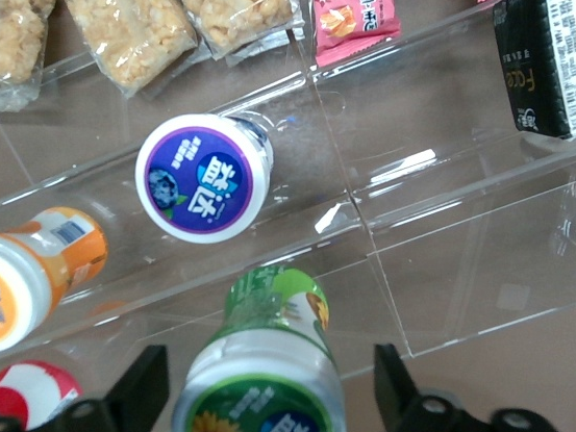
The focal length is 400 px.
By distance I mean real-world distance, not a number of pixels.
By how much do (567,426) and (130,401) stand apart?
0.446 meters

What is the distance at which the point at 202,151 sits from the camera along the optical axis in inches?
6.46

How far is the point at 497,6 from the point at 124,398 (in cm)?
24.8

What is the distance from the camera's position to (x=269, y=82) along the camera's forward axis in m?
0.318

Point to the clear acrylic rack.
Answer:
(450, 257)

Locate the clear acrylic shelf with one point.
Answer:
(399, 226)

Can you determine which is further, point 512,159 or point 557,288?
point 557,288

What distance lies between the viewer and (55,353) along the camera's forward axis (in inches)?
8.69

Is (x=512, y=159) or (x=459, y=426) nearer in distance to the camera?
(x=459, y=426)

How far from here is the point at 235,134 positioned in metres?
0.163

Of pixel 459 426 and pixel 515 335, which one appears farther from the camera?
pixel 515 335

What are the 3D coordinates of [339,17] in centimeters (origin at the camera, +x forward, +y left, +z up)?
(24.8, -3.2, 12.4)

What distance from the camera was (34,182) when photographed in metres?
0.347

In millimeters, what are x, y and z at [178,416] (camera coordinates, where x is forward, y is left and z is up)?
(123, 33, -62)

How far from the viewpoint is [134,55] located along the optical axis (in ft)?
0.898

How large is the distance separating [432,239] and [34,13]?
1.160ft

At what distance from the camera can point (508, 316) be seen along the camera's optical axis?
14.12 inches

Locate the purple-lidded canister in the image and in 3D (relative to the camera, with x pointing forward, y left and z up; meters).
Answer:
[204,177], at (0.167, 0.034, 0.016)

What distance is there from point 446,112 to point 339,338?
0.219m

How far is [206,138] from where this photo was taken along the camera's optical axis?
0.535 feet
